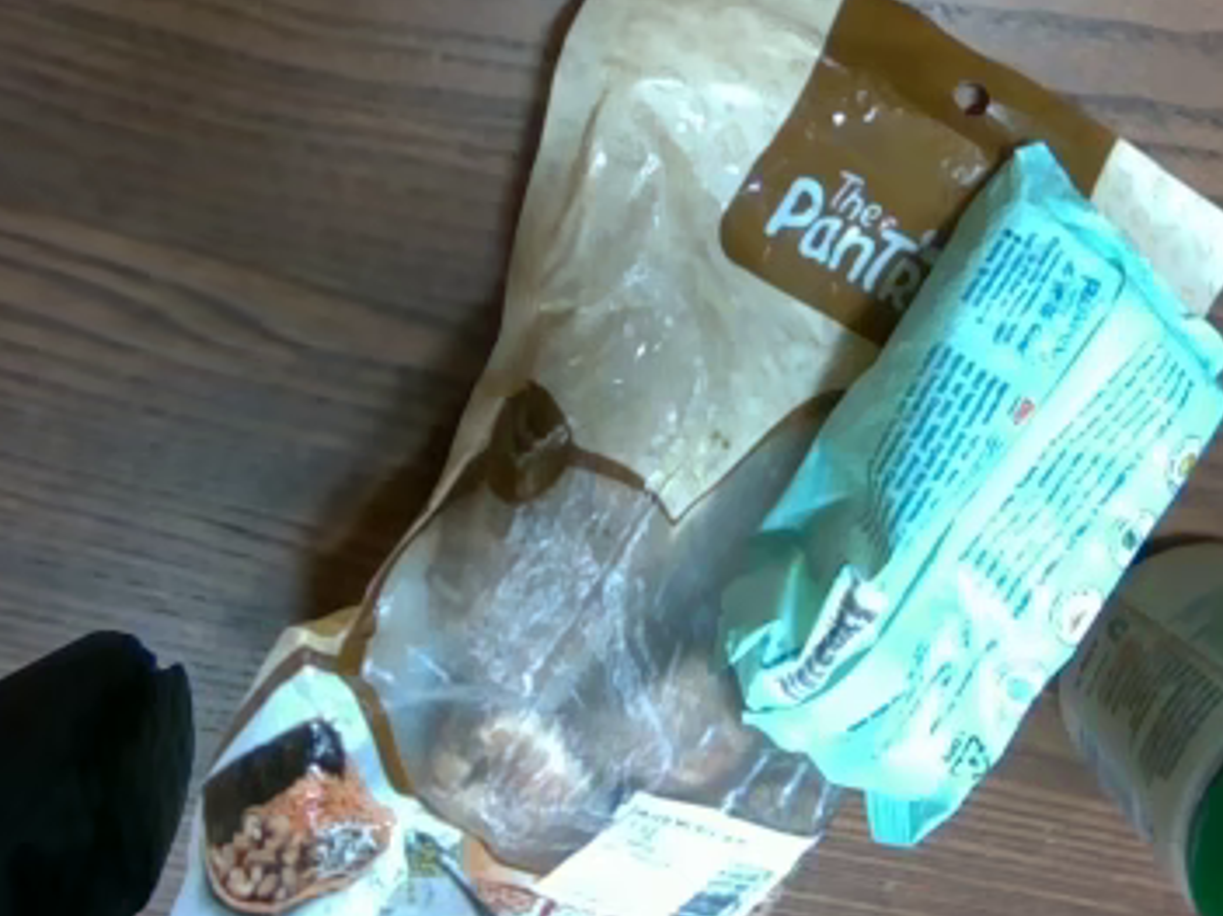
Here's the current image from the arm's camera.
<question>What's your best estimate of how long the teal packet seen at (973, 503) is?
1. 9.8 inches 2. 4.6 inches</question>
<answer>2</answer>
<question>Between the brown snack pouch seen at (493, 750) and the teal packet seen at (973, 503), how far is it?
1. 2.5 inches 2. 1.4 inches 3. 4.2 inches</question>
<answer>3</answer>
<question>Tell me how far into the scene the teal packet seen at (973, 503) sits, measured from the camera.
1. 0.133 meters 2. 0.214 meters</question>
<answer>2</answer>
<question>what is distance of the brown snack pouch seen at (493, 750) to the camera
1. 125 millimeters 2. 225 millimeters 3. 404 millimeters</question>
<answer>2</answer>
